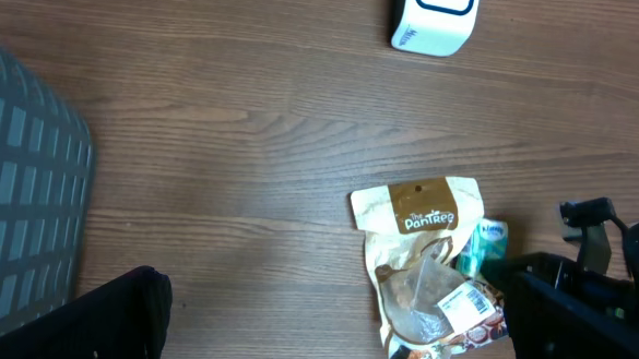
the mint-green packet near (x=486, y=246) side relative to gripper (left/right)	right
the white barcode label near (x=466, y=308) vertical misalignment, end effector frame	22.4 centimetres down
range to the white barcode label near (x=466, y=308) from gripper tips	32.7 centimetres
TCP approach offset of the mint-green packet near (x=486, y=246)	26.2 centimetres
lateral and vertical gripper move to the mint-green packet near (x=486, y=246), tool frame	18.0 centimetres right, 19.8 centimetres down
